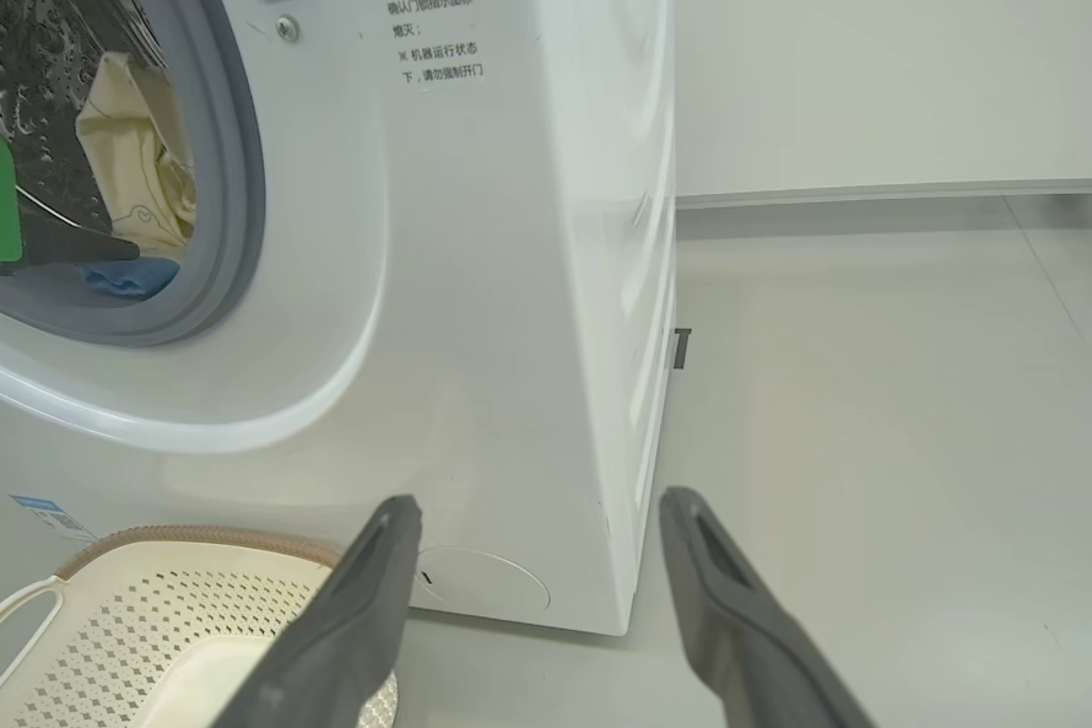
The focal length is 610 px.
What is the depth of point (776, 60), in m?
0.74
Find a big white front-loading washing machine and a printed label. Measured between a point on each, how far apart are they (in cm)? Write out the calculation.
Big white front-loading washing machine: pixel (399, 339), depth ≈ 29.4 cm
Printed label: pixel (421, 26), depth ≈ 19.0 cm
Difference across the image ≈ 9.0 cm
Depth difference = 29.4 - 19.0 = 10.4 cm
Straight-line distance = sqrt(difference across the image^2 + depth difference^2) = sqrt(9.0^2 + 10.4^2) = 13.8 cm
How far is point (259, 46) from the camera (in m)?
0.22
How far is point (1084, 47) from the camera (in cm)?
67.9
